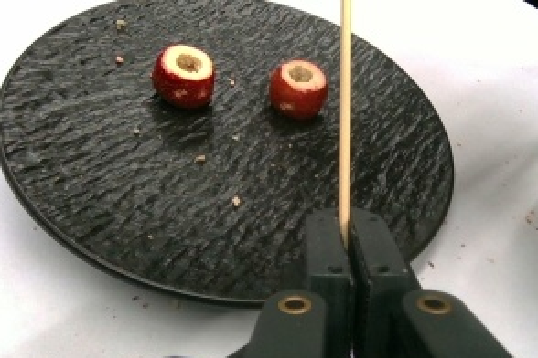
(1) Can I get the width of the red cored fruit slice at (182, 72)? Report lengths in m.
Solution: 0.028 m.
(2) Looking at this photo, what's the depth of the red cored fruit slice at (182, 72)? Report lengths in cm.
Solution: 18.5 cm.
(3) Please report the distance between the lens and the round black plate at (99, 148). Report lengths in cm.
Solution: 16.6 cm.
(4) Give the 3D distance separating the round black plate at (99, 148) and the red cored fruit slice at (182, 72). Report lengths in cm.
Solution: 5.2 cm.
